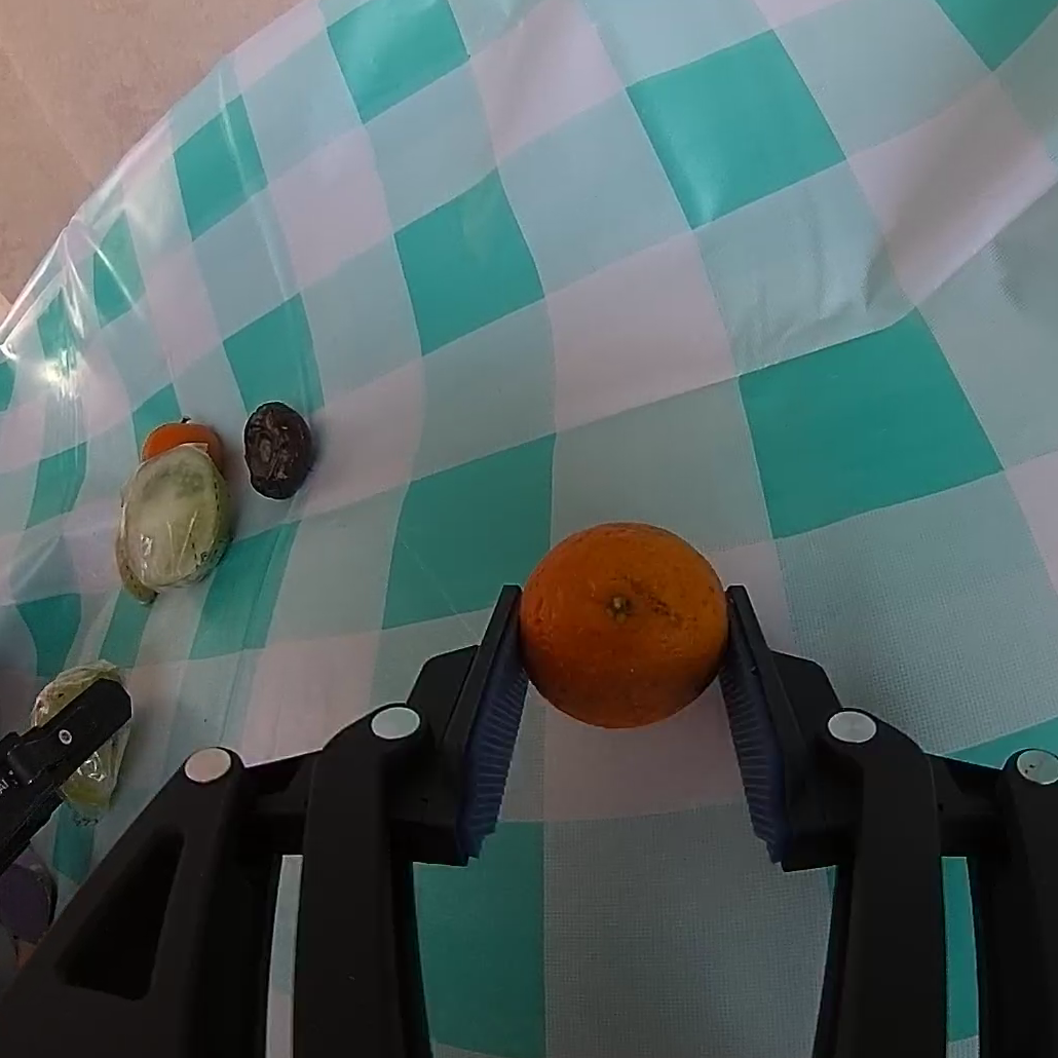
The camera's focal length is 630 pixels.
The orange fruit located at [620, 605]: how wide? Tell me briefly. Around 3.4 centimeters, I'd say.
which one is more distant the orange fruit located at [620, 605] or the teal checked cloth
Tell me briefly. The teal checked cloth, it's more distant.
